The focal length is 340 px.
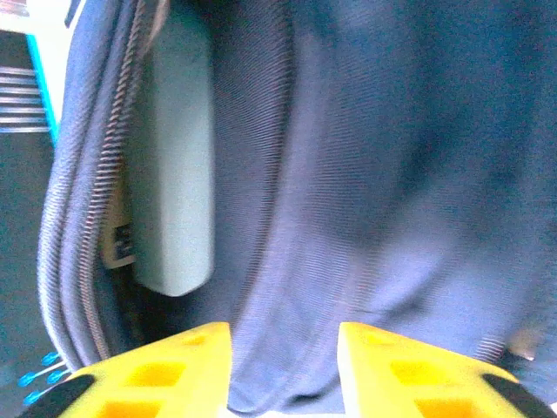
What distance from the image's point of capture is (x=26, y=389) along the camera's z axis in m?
0.61

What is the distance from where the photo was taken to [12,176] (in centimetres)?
62.0

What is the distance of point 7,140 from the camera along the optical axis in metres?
0.62

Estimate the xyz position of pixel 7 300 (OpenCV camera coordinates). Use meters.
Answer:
(-0.484, 0.155, 0.599)

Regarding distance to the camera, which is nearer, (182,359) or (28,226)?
(182,359)

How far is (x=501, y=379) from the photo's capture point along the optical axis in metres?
0.06

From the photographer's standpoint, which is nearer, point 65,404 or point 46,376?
point 65,404

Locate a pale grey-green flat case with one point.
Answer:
[173,174]

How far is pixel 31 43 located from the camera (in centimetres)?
63.9

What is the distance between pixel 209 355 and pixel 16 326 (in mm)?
722

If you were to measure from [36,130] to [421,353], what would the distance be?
792 mm

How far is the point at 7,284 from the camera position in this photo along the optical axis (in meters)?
0.60

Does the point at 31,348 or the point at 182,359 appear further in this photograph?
the point at 31,348

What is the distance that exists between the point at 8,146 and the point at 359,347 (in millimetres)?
764

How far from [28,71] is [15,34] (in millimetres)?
69

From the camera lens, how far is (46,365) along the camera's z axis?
2.073ft

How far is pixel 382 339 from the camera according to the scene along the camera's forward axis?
7.9 cm

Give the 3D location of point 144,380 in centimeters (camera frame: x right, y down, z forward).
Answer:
(-2.8, 3.5, 7.0)
